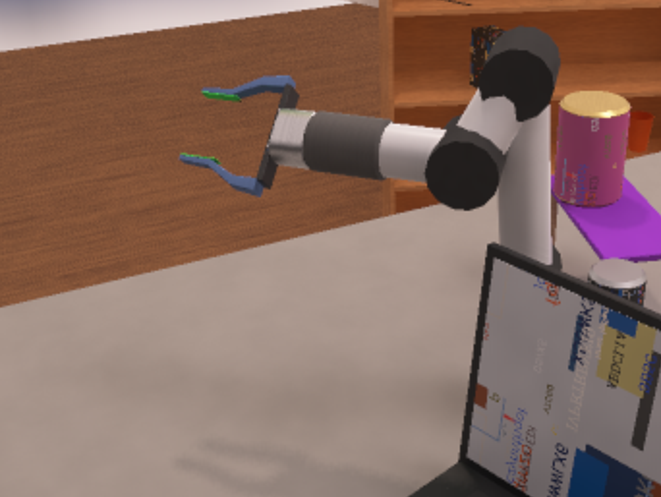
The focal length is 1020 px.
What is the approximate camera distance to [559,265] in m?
0.910

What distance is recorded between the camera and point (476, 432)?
862 millimetres

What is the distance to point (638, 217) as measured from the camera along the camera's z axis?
1.055 meters

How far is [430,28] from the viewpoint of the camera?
2802 mm

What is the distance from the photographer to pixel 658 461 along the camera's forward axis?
72.5 cm

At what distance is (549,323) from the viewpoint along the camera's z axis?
77.5 centimetres

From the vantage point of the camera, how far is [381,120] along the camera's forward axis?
0.843 metres
